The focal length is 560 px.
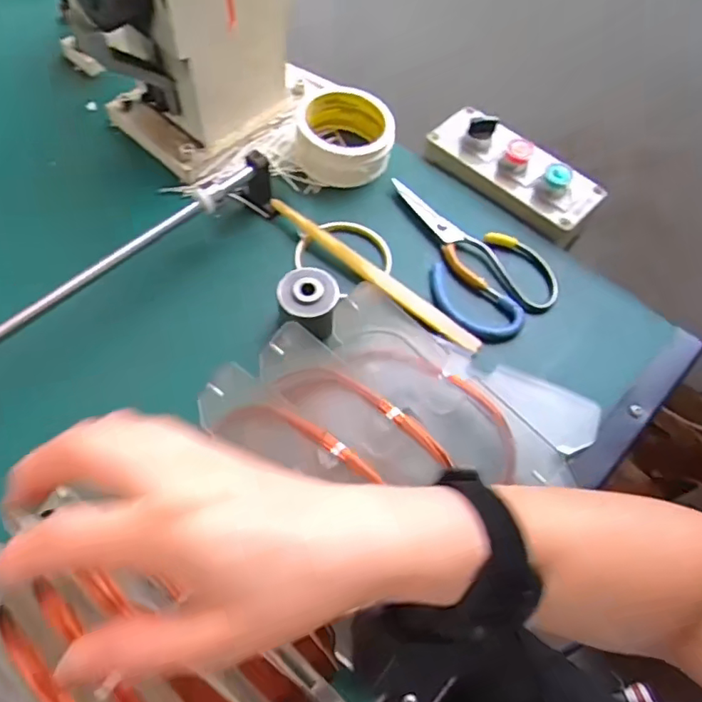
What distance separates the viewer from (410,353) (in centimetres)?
42.9

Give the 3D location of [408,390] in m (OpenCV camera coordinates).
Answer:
(0.042, 0.029, 0.419)

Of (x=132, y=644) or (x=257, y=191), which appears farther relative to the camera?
(x=257, y=191)

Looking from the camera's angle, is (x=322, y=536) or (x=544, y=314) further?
(x=544, y=314)

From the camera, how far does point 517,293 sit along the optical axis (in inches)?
19.97

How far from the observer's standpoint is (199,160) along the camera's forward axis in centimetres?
54.0

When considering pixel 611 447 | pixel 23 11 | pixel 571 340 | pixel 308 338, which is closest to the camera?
pixel 308 338

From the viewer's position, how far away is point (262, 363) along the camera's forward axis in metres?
0.40

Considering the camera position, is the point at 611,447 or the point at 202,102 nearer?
the point at 611,447

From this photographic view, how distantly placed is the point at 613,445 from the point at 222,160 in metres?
0.44

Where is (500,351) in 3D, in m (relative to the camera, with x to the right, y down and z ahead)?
(0.127, 0.001, 0.481)

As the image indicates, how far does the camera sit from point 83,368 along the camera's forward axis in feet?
1.51

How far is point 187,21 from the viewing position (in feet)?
1.47

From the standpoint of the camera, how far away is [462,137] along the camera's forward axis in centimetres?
58.4

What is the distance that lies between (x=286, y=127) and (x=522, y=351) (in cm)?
33.0

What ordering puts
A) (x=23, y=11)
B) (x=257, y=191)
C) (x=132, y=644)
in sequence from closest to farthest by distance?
1. (x=132, y=644)
2. (x=257, y=191)
3. (x=23, y=11)

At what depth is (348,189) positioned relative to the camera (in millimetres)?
564

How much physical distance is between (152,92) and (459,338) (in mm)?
379

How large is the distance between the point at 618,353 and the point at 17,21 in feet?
2.95

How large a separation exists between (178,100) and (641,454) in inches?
53.83

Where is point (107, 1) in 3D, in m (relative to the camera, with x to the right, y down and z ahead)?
(-0.185, -0.265, 0.424)

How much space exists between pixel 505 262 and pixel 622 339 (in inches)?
4.78

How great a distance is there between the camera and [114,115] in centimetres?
57.8
